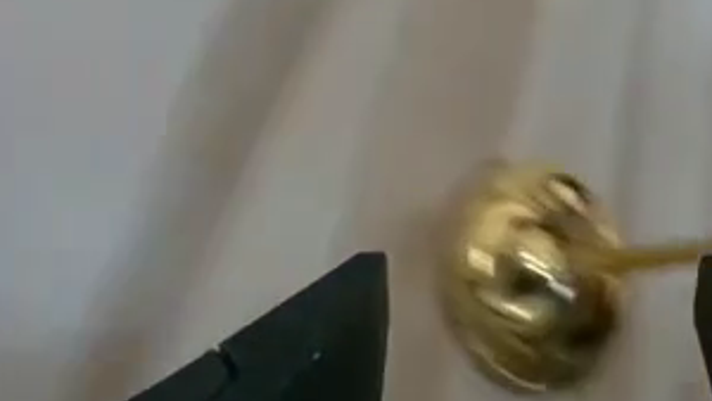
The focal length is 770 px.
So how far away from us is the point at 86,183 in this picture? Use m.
0.175 m

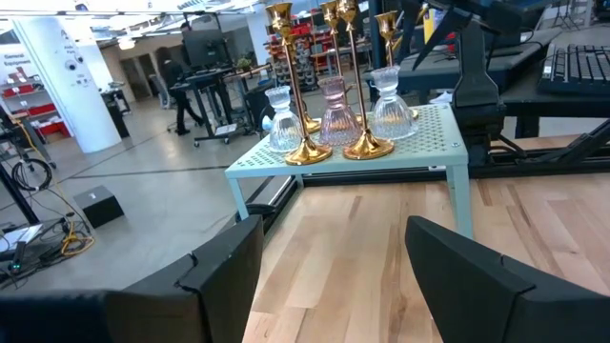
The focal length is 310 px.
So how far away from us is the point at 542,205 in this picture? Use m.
0.460 m

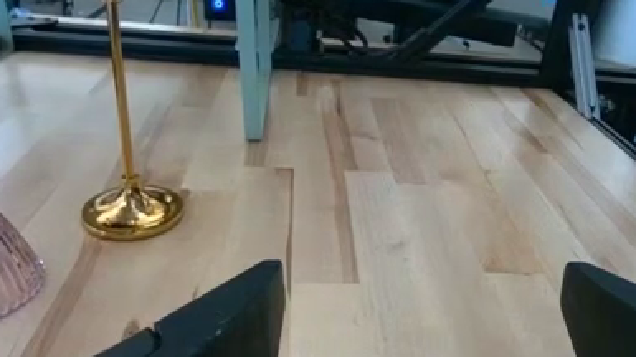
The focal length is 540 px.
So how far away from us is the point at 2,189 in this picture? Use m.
0.375 m

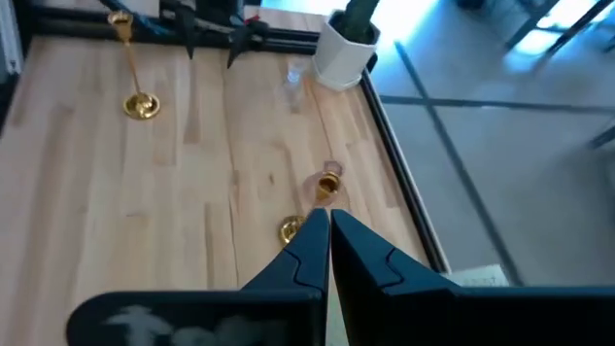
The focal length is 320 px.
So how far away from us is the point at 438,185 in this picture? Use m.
1.879 m

